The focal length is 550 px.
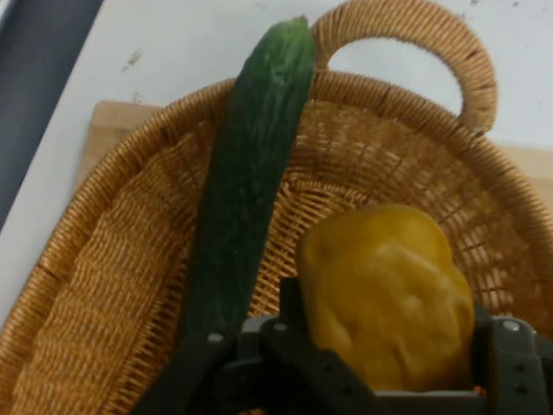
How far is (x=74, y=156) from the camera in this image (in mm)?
375

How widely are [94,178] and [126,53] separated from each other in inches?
5.03

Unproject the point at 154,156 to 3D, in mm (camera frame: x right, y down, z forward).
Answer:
(-70, -29, 319)

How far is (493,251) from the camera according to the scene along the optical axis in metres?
0.306

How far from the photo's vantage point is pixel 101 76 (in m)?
0.389

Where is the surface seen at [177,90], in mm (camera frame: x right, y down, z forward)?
(-69, -81, 385)

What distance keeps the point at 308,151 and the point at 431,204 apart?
8.2 cm

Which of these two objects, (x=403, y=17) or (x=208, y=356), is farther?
(x=403, y=17)

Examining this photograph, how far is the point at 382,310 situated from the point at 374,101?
0.206 metres

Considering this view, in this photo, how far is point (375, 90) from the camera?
31.7 centimetres

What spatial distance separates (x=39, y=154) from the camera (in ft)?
1.233

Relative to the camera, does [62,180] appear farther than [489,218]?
Yes

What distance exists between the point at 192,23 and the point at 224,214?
0.655 ft

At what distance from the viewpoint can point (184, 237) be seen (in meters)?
0.336

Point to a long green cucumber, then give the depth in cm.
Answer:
(251, 178), 25.5 cm

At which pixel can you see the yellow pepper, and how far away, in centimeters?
(388, 294), 13.8 centimeters

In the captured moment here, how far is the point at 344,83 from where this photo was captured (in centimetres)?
31.8

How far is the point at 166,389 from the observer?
0.109m
